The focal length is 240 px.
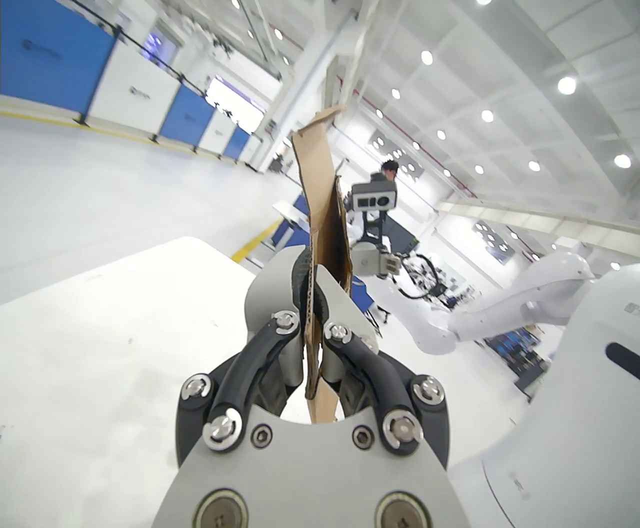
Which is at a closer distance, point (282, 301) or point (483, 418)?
point (282, 301)

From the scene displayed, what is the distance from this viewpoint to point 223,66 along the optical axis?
556.2cm

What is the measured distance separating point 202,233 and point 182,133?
2961mm

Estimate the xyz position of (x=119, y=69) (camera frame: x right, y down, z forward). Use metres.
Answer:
(-2.297, -2.408, 2.609)

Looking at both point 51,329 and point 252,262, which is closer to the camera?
point 51,329

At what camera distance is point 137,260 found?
497mm

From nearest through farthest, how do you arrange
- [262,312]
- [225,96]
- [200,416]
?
[200,416]
[262,312]
[225,96]

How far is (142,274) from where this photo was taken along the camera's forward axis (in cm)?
47.8

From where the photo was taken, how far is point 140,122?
3304 millimetres

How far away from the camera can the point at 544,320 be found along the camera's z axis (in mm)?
463

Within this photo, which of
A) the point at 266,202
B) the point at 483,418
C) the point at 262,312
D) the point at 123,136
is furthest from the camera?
the point at 266,202

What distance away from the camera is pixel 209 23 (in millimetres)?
4807

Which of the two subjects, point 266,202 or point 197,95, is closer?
point 197,95

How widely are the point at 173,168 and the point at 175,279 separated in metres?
3.548

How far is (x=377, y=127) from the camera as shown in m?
6.571

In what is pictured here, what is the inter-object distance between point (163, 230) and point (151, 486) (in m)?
2.106

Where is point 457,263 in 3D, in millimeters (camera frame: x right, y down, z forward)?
(3965, -185, 6400)

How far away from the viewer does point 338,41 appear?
463.8 centimetres

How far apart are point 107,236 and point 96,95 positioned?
8.006 ft

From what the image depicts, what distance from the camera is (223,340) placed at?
1.560 feet

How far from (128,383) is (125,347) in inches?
2.38

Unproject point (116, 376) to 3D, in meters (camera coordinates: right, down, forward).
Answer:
(-0.259, 0.140, 0.302)

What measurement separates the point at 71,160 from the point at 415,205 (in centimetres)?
713.1
